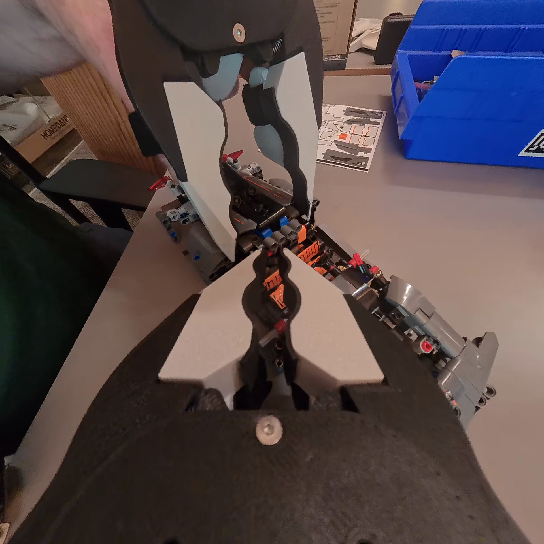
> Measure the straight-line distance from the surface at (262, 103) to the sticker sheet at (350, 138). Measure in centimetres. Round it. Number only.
24
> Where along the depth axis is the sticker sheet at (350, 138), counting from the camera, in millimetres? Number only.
325
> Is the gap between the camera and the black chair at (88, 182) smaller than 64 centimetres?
yep
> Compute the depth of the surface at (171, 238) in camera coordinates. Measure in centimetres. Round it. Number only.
24
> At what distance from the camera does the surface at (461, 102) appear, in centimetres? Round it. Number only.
23
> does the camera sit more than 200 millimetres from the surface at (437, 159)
yep
